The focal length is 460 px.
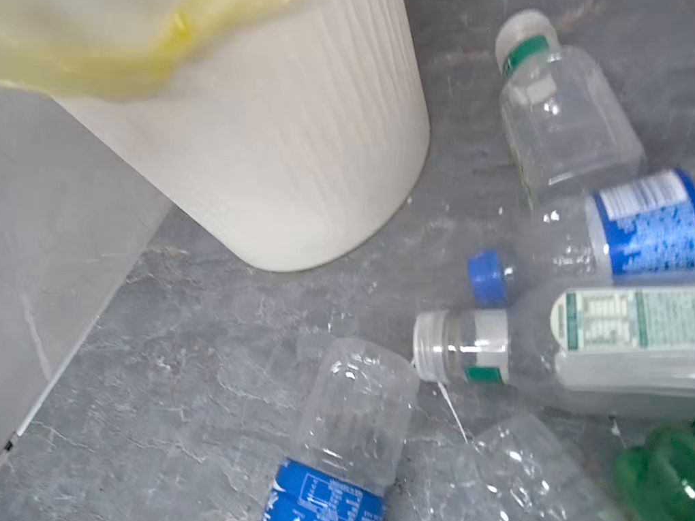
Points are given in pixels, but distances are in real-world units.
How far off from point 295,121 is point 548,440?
0.213 metres

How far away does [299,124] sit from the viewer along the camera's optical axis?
11.08 inches

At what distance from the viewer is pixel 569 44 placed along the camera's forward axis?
1.317ft

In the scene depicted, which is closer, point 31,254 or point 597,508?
point 597,508

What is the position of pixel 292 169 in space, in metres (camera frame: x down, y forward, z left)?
(-0.053, 0.303, 0.037)

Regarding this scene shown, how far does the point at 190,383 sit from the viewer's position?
0.378m

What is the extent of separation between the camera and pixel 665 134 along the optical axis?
326mm

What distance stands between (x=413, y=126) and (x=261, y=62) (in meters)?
0.154

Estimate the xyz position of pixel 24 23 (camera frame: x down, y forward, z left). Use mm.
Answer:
(-98, 206, 145)

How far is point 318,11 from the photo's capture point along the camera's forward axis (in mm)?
247

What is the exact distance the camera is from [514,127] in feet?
1.043

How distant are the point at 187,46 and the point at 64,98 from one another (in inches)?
3.23

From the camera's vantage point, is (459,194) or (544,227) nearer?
(544,227)

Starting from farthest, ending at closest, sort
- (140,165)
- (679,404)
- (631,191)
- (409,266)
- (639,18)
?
(639,18)
(409,266)
(140,165)
(631,191)
(679,404)

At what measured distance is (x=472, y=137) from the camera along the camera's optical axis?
0.391 meters

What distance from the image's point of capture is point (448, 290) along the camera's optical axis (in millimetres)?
327

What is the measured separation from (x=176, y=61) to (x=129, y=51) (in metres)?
0.023

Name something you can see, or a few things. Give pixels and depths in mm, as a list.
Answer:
- bin (312, 138): 292 mm
- blue-label bottle (331, 499): 223 mm
